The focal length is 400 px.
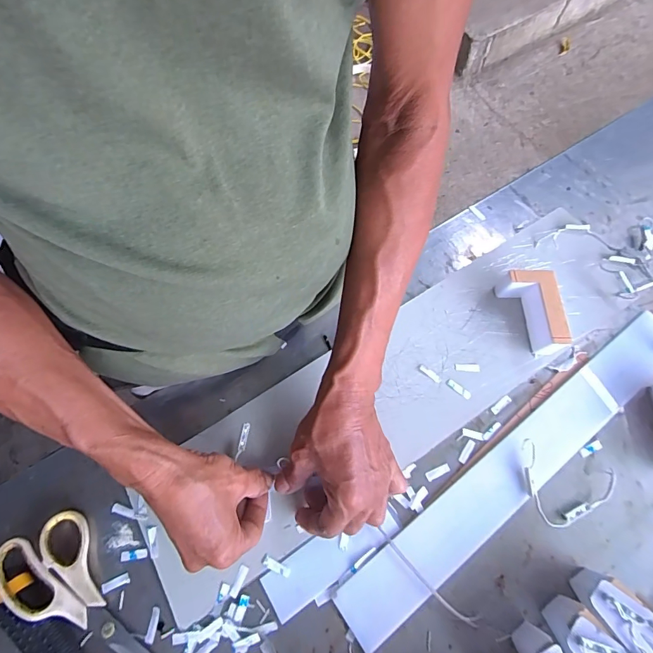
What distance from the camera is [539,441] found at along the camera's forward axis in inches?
17.18

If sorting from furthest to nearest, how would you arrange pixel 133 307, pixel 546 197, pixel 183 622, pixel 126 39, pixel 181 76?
pixel 546 197 > pixel 183 622 > pixel 133 307 > pixel 181 76 > pixel 126 39

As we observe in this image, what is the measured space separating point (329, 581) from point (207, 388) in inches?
8.62

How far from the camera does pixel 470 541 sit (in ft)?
1.355

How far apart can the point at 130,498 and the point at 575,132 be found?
193.0 centimetres

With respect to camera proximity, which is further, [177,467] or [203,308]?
[177,467]

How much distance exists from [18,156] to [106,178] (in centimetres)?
4.3

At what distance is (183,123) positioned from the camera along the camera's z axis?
0.645ft

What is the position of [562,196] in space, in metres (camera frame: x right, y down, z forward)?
(0.308, -0.178, 0.546)

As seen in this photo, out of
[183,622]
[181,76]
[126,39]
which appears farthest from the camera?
[183,622]

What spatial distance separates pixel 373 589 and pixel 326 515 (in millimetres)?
92

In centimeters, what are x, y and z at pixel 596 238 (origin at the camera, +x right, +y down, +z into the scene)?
(33.1, -11.5, 52.4)

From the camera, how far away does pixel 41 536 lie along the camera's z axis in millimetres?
374

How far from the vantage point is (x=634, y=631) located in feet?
1.183

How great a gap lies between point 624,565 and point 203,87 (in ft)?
1.708

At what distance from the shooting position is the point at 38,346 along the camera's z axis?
27.9cm

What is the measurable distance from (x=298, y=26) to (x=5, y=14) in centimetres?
12.3

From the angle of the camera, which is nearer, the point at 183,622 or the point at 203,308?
the point at 203,308

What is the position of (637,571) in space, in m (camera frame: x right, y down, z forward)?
(0.273, 0.212, 0.418)

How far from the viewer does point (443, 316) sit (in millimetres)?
482

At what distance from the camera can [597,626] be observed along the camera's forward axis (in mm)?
361

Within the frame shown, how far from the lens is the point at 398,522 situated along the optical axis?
415 millimetres

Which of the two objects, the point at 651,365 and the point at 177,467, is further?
the point at 651,365
